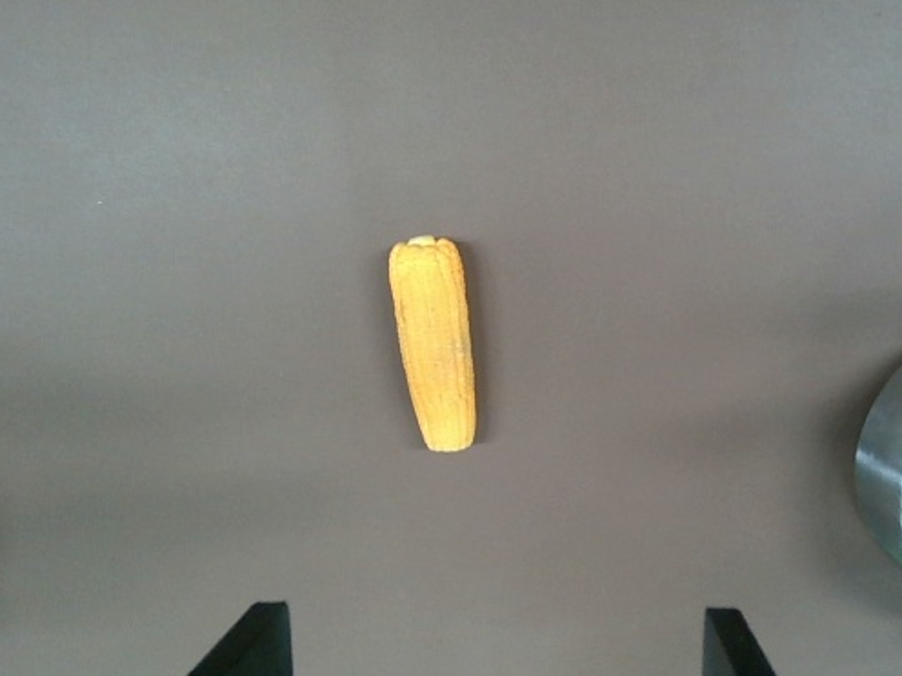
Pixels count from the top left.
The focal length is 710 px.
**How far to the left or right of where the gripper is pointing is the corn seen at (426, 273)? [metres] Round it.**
Left by 0.07m.

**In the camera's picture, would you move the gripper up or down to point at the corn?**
Up.

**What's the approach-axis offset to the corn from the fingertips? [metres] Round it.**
0.32m.

